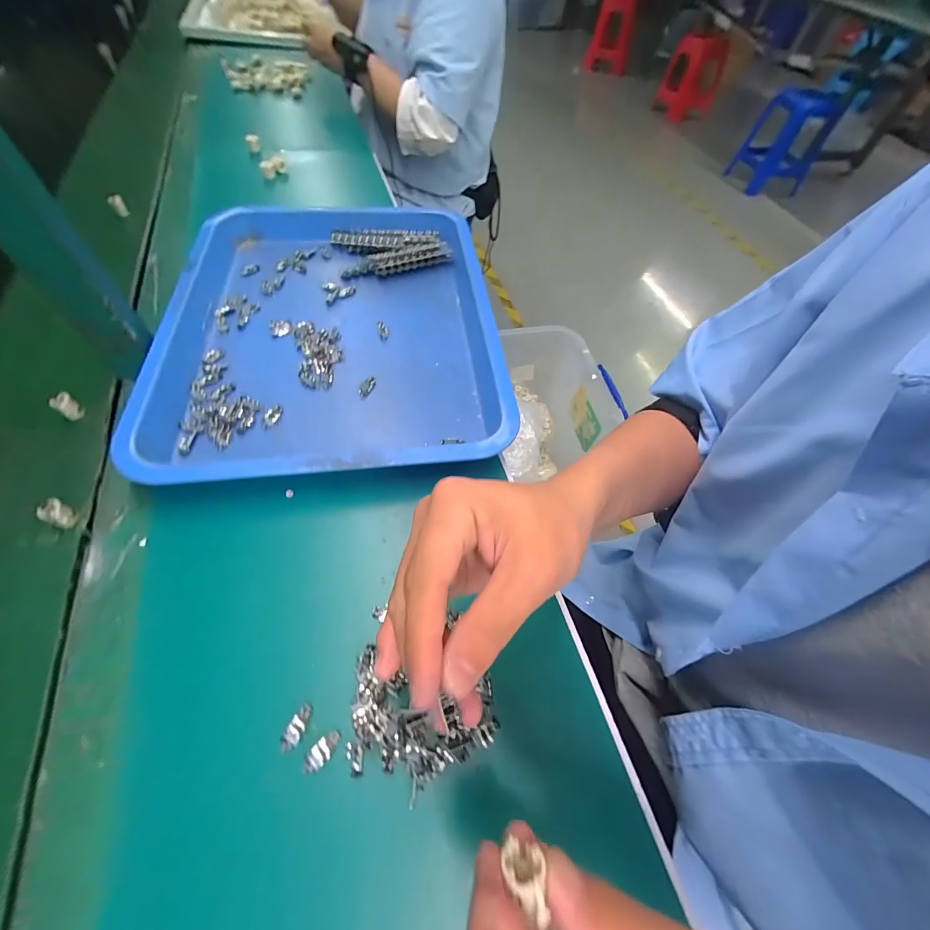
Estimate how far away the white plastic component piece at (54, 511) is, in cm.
31.1
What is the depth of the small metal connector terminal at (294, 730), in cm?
25.3
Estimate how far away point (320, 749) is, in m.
0.24
